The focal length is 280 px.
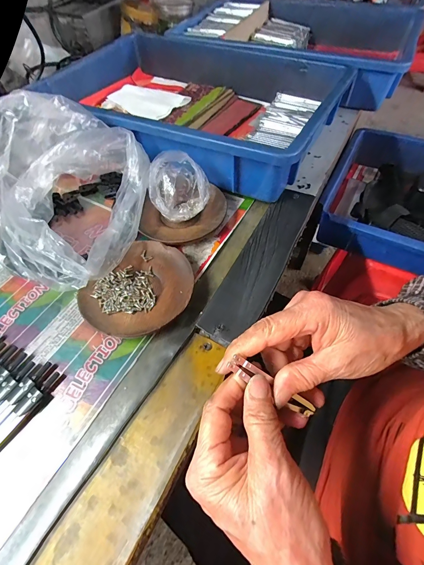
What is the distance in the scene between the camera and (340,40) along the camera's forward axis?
25.32 inches

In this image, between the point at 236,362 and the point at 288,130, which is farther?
the point at 288,130

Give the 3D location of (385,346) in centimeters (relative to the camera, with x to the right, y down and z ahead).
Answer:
(12.0, 4.4, 19.3)

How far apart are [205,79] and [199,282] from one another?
1.528ft

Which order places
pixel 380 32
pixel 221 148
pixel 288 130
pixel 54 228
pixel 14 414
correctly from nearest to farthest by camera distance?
pixel 14 414
pixel 221 148
pixel 54 228
pixel 288 130
pixel 380 32

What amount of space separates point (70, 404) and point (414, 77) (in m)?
2.88

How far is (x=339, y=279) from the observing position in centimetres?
61.6

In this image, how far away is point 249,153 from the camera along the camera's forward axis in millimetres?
298

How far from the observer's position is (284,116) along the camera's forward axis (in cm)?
46.3

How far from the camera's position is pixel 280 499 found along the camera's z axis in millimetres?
150

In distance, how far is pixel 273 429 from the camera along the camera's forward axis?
174 mm

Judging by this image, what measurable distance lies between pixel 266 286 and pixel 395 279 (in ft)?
1.04

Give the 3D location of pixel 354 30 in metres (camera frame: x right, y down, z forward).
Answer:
(0.315, -0.560, 0.619)

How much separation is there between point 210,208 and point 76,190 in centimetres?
19.2

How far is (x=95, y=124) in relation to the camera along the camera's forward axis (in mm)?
342

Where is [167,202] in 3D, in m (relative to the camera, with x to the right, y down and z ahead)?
(-0.056, -0.100, 0.349)

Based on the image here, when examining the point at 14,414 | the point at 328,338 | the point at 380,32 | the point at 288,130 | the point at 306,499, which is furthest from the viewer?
the point at 380,32

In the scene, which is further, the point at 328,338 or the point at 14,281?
the point at 14,281

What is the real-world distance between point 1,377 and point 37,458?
78 millimetres

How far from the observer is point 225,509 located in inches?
6.10

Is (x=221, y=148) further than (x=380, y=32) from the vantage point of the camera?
No

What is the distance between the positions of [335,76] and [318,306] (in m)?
0.44

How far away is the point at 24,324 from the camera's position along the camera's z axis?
28.5 cm
